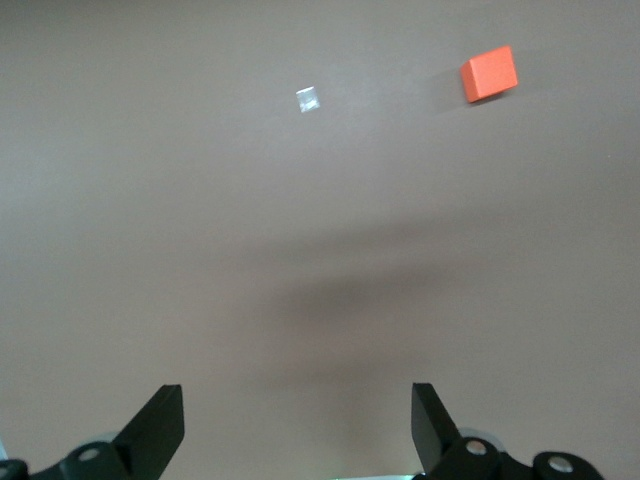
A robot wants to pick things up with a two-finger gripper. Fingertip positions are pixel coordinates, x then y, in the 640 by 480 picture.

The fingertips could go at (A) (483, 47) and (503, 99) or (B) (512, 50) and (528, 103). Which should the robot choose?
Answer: A

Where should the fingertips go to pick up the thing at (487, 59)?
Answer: [[478, 113], [491, 41]]

